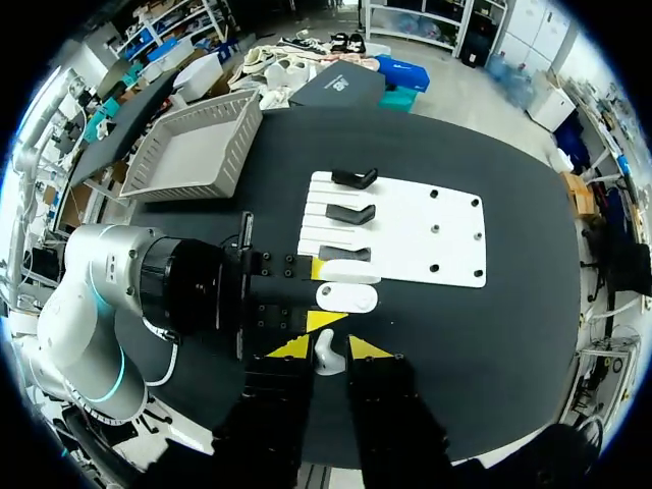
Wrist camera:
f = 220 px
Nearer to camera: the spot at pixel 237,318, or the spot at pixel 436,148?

spot at pixel 237,318

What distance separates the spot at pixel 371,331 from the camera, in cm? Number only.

28.9

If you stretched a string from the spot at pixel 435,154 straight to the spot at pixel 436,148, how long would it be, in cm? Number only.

1.8

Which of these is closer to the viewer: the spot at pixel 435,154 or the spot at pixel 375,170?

spot at pixel 375,170

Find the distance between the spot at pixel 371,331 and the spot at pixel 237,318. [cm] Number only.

19.3

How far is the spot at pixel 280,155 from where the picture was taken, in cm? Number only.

36.4

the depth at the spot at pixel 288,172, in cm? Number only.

35.3

